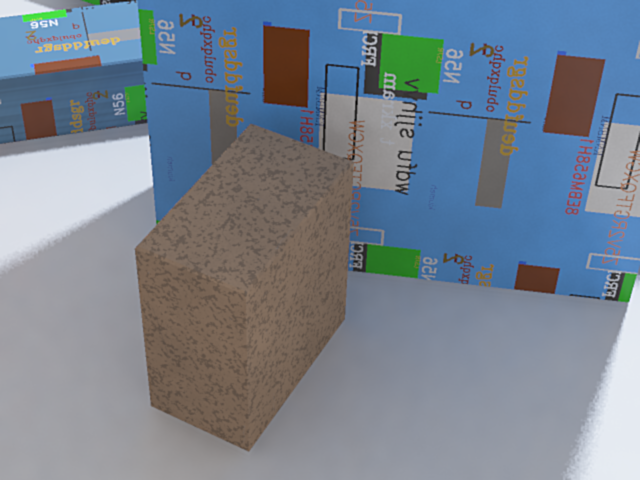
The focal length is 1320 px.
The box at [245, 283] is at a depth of 406 millimeters.
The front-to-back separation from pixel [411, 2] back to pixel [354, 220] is 71 millimeters.
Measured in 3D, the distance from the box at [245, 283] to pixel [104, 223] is 150 millimeters.
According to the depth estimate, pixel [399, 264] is 517 millimeters from the camera.
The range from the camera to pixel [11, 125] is 567 millimeters.
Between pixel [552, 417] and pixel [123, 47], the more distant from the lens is pixel [123, 47].
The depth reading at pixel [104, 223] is 540 millimeters.
